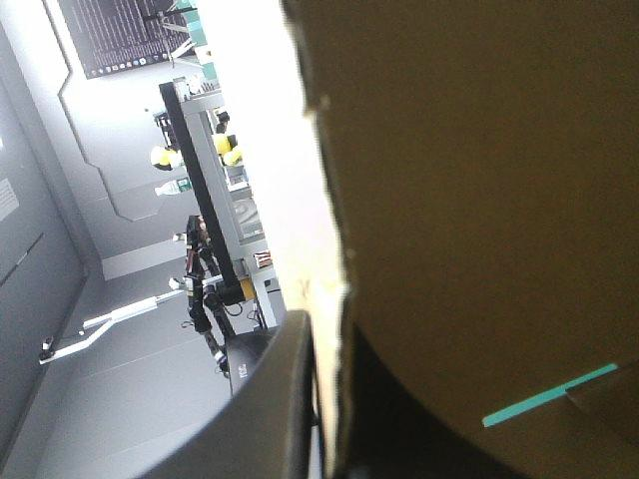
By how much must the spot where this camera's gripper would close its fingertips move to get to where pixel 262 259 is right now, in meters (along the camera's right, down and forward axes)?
(-0.246, 0.174, 2.115)

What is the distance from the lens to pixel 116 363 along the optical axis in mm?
4417

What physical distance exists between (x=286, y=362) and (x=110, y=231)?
647.9 cm

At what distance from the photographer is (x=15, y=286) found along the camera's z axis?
438.2 cm

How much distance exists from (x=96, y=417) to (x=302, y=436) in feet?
14.269

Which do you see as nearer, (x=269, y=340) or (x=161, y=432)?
(x=269, y=340)

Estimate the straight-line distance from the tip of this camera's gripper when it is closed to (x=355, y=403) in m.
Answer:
0.044

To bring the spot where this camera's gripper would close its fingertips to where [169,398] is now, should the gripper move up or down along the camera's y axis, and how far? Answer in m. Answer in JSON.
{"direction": "down", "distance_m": 1.368}

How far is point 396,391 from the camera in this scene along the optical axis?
8.0cm

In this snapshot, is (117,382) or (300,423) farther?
(117,382)

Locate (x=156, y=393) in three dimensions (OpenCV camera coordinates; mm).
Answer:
(-1244, 1398, 3879)

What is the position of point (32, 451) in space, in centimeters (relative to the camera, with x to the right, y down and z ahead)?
(-201.8, 169.1, 354.9)

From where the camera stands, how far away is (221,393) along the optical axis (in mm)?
3679

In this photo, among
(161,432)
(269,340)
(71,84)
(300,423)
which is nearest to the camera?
(300,423)

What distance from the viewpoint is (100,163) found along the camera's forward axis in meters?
5.757

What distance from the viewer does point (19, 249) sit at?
4.605 m

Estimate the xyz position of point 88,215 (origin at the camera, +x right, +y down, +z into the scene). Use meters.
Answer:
(-2.712, 0.004, 5.929)

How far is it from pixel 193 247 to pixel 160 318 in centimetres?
277.8

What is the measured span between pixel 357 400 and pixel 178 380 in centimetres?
423.9

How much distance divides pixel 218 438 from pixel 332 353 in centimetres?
2.9

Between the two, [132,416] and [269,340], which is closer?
[269,340]

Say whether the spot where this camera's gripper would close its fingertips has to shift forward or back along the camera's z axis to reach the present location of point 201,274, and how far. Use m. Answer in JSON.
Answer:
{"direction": "forward", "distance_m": 2.043}

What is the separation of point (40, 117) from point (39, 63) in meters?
0.572

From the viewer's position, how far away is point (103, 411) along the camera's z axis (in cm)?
383.3

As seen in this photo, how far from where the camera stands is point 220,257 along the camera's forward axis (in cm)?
205.1

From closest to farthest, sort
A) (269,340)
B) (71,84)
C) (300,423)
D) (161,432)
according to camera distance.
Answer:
(300,423) < (269,340) < (161,432) < (71,84)

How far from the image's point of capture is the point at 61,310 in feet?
16.641
